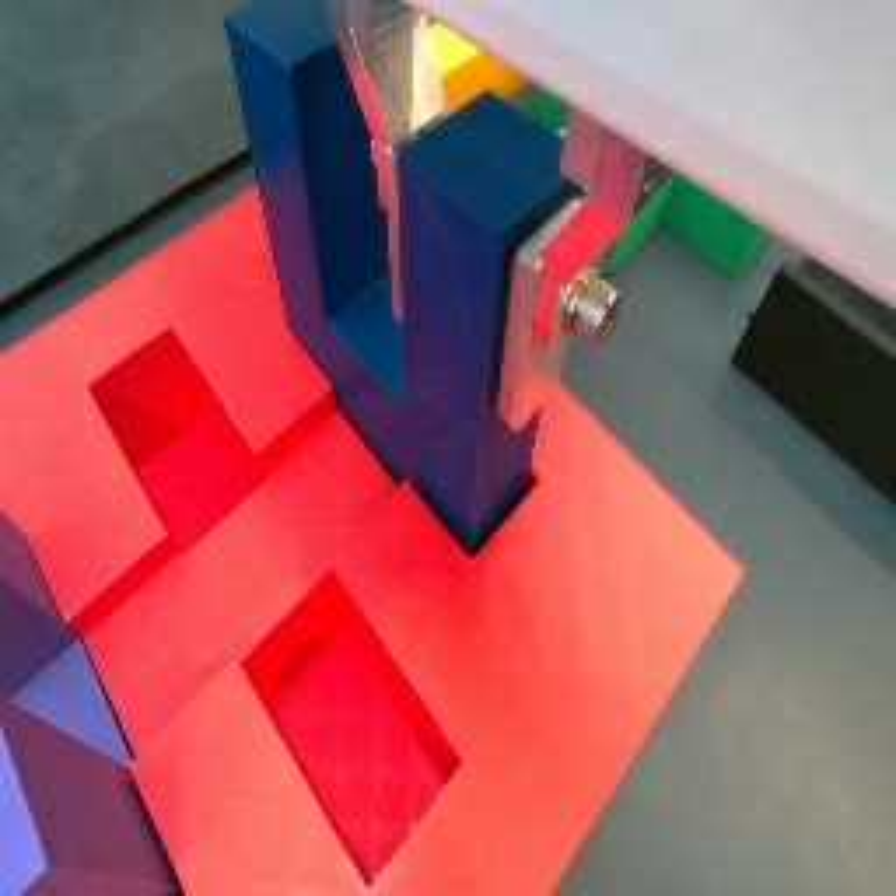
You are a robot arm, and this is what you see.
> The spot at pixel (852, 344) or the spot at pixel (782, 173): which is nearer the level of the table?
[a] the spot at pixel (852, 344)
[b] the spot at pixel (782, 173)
a
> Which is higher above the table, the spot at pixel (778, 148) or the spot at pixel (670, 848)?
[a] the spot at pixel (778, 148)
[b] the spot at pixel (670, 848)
a
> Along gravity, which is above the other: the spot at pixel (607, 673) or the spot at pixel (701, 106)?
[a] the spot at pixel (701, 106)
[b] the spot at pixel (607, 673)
a
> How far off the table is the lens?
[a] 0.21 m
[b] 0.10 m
a
